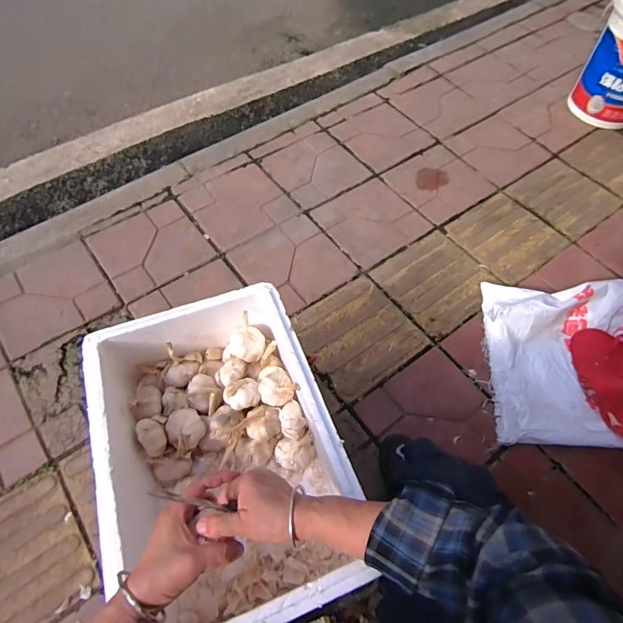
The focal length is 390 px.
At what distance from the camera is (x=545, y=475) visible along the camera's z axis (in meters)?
0.831

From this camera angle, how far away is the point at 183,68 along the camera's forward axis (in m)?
1.821

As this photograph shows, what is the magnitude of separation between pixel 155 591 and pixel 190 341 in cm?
37.6

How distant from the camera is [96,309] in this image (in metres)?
1.152

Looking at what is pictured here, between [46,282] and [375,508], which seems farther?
[46,282]

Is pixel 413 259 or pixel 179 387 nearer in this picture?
pixel 179 387

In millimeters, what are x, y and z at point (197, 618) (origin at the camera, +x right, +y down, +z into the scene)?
(-149, 404, 479)

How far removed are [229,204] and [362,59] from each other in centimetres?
112.8

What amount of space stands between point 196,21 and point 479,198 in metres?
1.639

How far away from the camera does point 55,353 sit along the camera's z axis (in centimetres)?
108.0

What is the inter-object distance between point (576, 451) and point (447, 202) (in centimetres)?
85.0

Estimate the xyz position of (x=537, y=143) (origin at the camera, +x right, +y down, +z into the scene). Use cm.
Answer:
(84.8, -61.7, 144.9)

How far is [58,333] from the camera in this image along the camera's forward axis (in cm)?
110.7

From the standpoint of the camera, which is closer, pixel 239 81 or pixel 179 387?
pixel 179 387

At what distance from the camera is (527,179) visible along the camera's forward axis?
1358 mm

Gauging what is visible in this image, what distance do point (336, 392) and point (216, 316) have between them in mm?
438

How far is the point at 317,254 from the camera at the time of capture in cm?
121.4

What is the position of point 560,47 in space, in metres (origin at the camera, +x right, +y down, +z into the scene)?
(1.133, -1.183, 1.797)

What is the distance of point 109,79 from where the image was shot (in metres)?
1.830

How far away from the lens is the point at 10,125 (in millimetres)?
1642

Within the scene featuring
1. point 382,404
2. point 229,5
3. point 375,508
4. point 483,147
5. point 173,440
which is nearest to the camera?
point 375,508

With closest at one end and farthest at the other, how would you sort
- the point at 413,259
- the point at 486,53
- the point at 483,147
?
the point at 413,259 < the point at 483,147 < the point at 486,53

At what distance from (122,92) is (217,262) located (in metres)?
1.069
